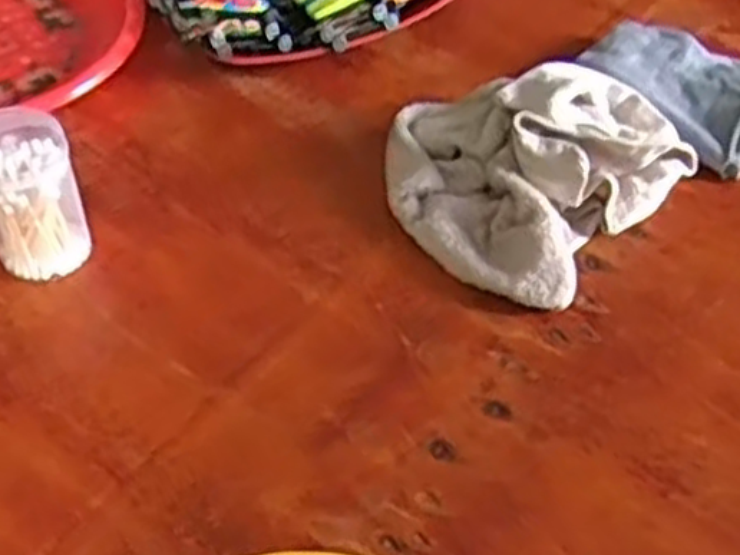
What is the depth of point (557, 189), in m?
0.552
